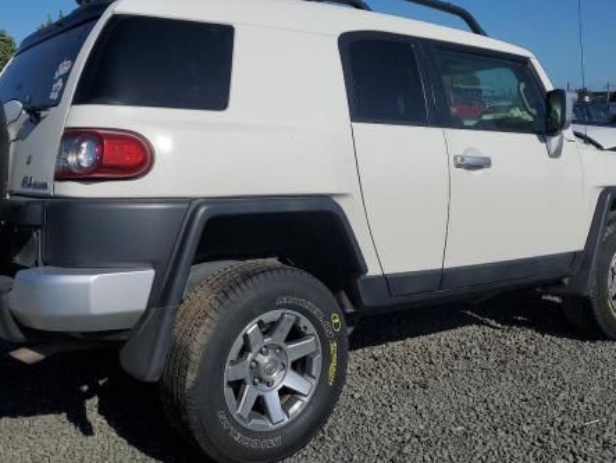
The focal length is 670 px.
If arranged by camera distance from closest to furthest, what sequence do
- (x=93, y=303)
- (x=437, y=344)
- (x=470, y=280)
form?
(x=93, y=303) < (x=470, y=280) < (x=437, y=344)

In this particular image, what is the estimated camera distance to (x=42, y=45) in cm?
323

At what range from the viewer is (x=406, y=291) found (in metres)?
3.34

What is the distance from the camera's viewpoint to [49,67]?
297cm

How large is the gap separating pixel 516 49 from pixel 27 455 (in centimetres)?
352

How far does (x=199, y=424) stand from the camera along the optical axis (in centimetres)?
258

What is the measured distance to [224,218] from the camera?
2723 millimetres

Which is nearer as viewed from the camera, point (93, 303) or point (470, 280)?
point (93, 303)

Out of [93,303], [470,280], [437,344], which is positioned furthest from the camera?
[437,344]

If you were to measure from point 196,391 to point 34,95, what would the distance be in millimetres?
1562

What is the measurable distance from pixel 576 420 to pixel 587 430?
105 mm

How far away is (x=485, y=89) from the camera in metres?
3.88

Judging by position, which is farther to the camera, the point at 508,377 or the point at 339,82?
the point at 508,377

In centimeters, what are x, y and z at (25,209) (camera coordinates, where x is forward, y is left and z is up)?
(250, 107, 8)

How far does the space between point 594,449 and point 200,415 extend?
1.75m

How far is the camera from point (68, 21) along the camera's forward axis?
2987mm

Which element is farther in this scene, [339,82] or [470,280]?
[470,280]

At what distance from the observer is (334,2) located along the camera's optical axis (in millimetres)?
3543

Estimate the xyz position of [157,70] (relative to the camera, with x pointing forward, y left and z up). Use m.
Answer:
(2.60, 0.59, 0.63)

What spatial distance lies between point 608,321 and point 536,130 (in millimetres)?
1327

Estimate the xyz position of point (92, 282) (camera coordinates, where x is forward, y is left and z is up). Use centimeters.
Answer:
(233, 76, -18)

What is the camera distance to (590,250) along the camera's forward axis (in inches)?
167

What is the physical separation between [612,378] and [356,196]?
1959mm
